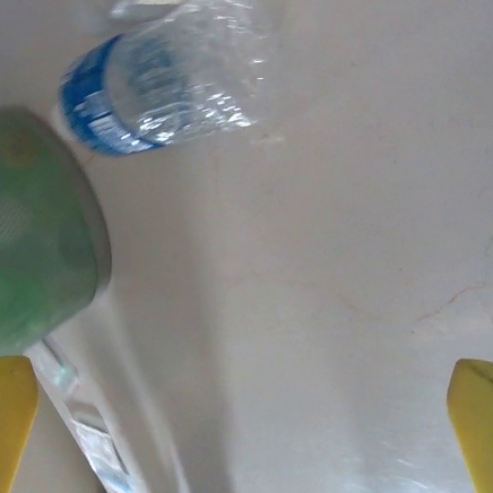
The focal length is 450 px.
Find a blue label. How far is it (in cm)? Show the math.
Position in the image: (92, 117)
Endpoints: (85, 56), (122, 154)
Size in the image = sqrt((122 - 85)^2 + (154 - 56)^2) = 105 px
Actual size: about 5.6 cm
Distance = focal length * actual size / size in the image = 450 * 5.6 / 105 = 24.0 cm
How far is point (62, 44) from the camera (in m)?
0.33
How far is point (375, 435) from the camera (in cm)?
29.0
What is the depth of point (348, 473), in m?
0.32
